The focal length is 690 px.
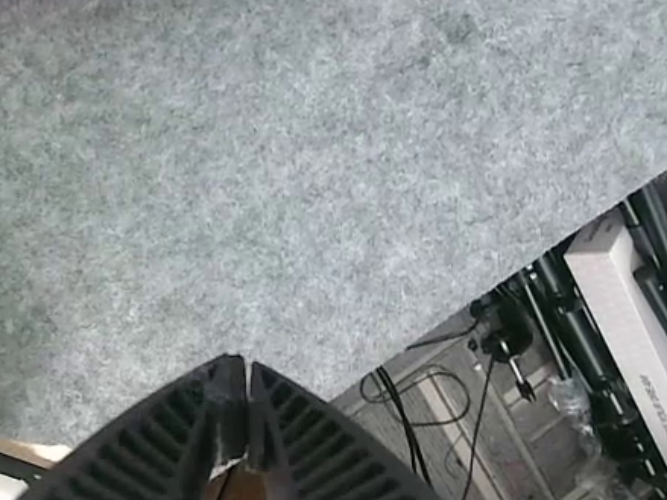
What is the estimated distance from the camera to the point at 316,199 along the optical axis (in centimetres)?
26.8

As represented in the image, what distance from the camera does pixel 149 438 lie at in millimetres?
105

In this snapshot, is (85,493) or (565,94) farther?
(565,94)

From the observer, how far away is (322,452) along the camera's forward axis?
102mm

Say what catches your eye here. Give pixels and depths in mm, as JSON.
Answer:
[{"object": "grey felt table cover", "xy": [293, 158], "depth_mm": 262}]

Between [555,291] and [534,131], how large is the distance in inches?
32.48

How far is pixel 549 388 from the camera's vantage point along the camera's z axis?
1.182 metres

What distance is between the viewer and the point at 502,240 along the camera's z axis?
0.298m

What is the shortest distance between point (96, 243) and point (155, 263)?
23 mm

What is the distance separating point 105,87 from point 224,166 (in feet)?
0.164

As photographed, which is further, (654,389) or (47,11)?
(654,389)

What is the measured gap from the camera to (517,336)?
1.124 m

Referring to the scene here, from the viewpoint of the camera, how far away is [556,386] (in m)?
1.169

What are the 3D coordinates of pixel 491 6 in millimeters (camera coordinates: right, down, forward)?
(61, -95, 277)

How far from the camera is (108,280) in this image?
0.247 meters

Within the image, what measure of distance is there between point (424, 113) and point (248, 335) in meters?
0.111

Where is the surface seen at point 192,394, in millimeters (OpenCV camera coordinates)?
(-25, 25, 118)

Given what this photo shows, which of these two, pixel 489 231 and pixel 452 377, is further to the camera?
pixel 452 377
